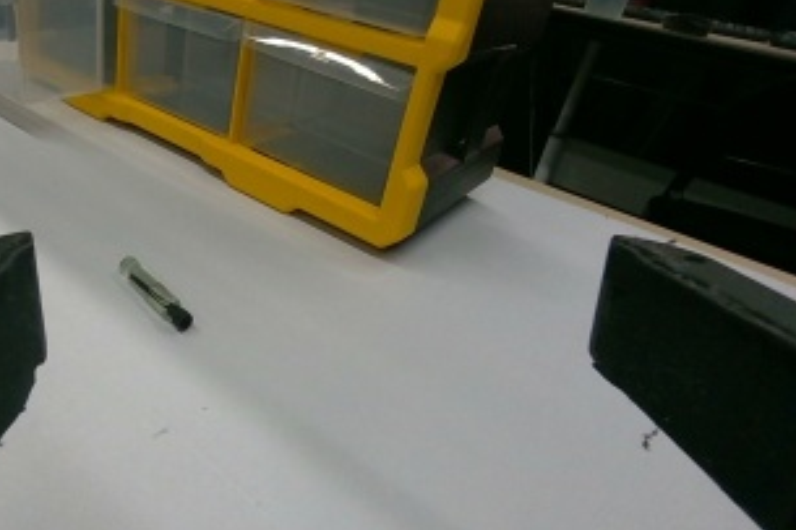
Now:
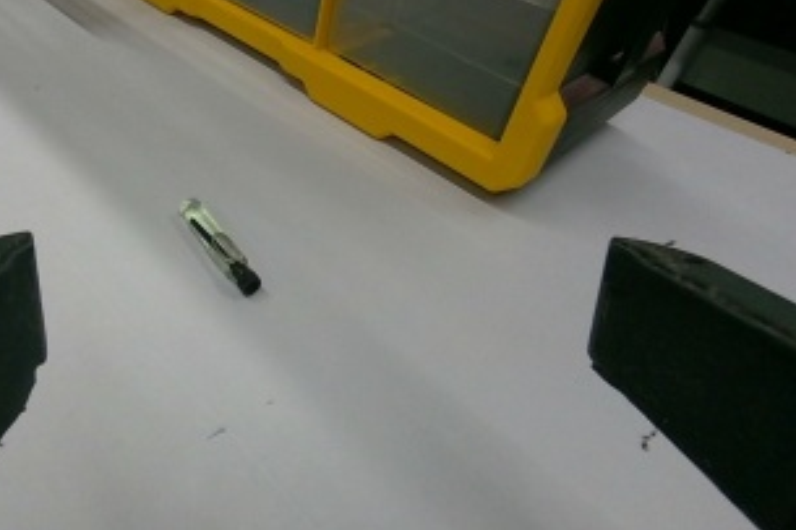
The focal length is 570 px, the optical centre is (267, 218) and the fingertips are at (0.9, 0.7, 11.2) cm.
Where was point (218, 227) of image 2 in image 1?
[155, 278]
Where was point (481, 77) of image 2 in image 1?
[366, 161]
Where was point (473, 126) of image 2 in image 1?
[360, 196]
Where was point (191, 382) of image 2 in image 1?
[136, 396]
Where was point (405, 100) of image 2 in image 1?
[307, 180]
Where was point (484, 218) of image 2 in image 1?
[375, 269]
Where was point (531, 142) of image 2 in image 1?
[403, 203]
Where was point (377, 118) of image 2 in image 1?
[284, 196]
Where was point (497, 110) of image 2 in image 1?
[377, 184]
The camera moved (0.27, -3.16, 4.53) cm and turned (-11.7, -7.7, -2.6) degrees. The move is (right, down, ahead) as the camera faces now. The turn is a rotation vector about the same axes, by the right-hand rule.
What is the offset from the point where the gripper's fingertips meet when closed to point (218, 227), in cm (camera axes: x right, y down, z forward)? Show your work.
Match in image 1: (155, 278)
Lens distortion: small
Without the rotation = (155, 278) rotated by (11.7, 7.7, 2.6) degrees = (233, 158)
Shift in y = 158 - 227 = -69 px
Pixels from centre = 158 - 218 = -60 px
Depth = (focal length × move down - pixels from centre × move ahead) / shift = (570 × (-3.16) - (-60) × 4.53) / (-69) = (-1801.2 - (-271.8)) / (-69) = -1529.4 / (-69) = 22.2 cm
Right of the camera = (x - centre x) × depth / focal length = (218 - 267) × 22.2 / 570 = -1.9 cm
Down from the camera = (y - centre y) × depth / focal length = (227 - 218) × 22.2 / 570 = 0.4 cm
From the fingertips = (right, down, depth) - fingertips = (-1.9, 0.4, 22.2) - (0.9, 0.7, 11.2) = (-2.8, -0.3, 11.0) cm
Between the fingers? no
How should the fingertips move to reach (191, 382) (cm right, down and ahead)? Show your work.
Match in image 1: (136, 396)
Lens distortion: small
Without the rotation = (136, 396) rotated by (11.7, 7.7, 2.6) degrees = (214, 268)
Shift in y = 268 - 382 = -114 px
Pixels from centre = 268 - 218 = 50 px
Depth = (focal length × move down - pixels from centre × move ahead) / shift = (570 × (-3.16) - 50 × 4.53) / (-114) = (-1801.2 - 226.5) / (-114) = -2027.7 / (-114) = 17.8 cm
Right of the camera = (x - centre x) × depth / focal length = (191 - 267) × 17.8 / 570 = -2.4 cm
Down from the camera = (y - centre y) × depth / focal length = (382 - 218) × 17.8 / 570 = 5.1 cm
From the fingertips = (right, down, depth) - fingertips = (-2.4, 5.1, 17.8) - (0.9, 0.7, 11.2) = (-3.3, 4.4, 6.6) cm
Between the fingers? no
